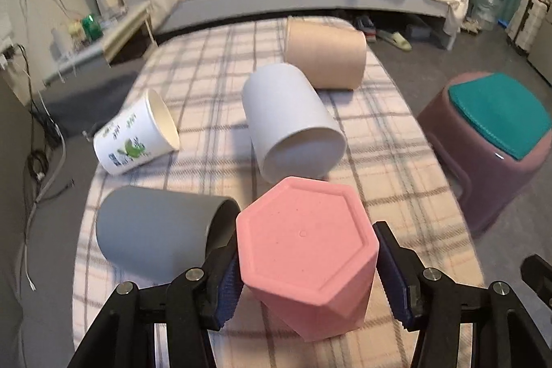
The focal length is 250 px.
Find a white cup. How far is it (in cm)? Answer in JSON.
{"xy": [288, 124], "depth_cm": 17.1}
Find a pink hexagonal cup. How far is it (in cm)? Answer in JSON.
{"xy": [307, 254], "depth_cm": 7.8}
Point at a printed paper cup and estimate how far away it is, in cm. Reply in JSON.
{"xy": [134, 137], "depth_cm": 18.8}
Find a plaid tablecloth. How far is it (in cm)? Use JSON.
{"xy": [375, 169], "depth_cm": 23.1}
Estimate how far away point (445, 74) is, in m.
1.235
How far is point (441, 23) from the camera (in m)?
1.328
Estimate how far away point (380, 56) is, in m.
1.279
